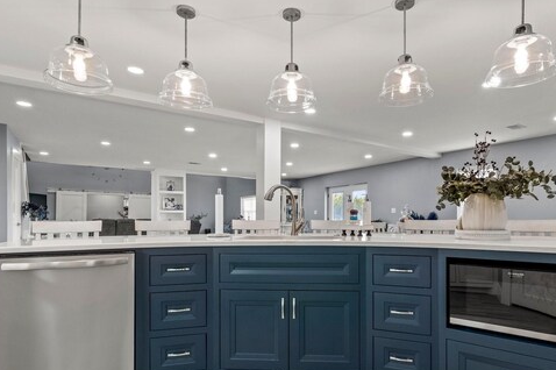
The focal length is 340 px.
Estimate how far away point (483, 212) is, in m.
1.98
